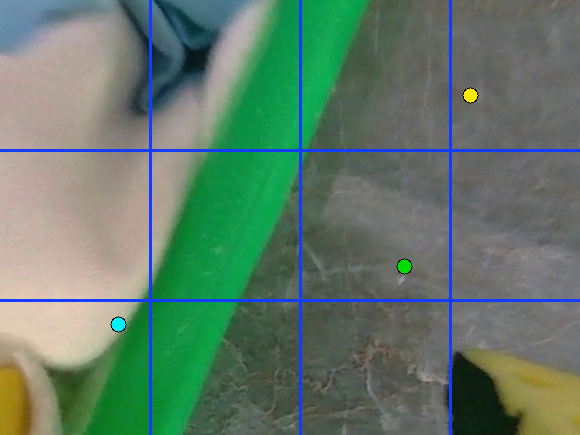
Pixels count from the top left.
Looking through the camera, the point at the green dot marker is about 0.19 m away.
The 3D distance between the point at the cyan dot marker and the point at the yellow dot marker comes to 0.15 m.
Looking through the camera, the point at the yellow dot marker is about 0.19 m away.
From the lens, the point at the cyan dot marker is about 0.09 m away.
